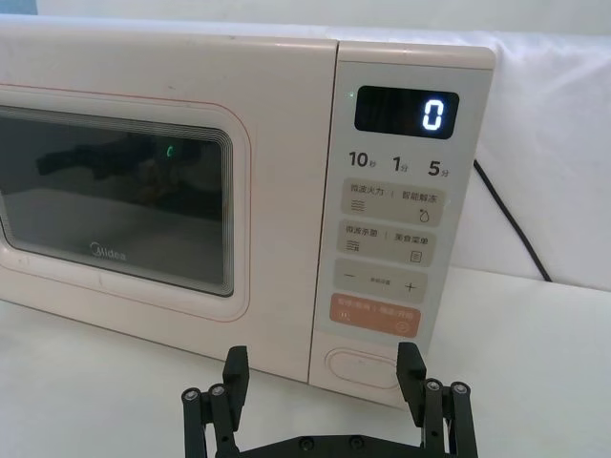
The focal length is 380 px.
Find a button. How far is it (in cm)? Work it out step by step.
Pixel: (402, 285)
Edge pixels: (334, 272), (425, 289)
Size in pixels = sqrt((425 - 334)^2 + (289 - 272)^2) = 93 px
Physical size ≈ 5.9 cm
Distance = focal length * physical size / size in pixels = 380 * 5.9 / 93 = 24.1 cm
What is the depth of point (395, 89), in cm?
20.1
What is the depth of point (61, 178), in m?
0.298
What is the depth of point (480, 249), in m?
0.528
